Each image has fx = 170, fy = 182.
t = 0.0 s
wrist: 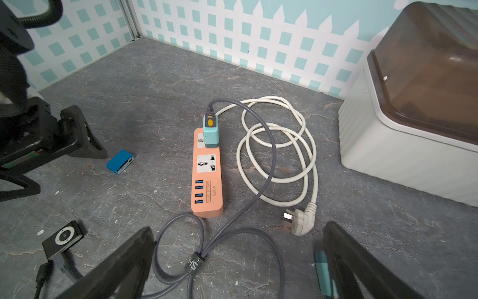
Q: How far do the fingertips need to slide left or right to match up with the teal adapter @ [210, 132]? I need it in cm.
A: About 4.3 centimetres left, I think.
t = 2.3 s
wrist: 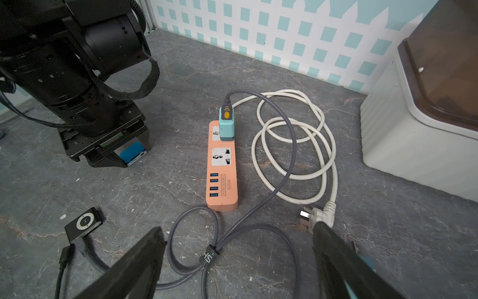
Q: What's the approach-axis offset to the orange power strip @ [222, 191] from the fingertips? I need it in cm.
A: Still 14.0 centimetres.
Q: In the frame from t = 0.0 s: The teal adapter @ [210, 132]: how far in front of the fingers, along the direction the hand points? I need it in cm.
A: 19.9 centimetres.
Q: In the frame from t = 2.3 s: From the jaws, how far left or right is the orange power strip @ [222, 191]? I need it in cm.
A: Maybe 2.1 centimetres left.
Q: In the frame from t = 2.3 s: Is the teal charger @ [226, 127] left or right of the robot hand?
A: Hmm, left.
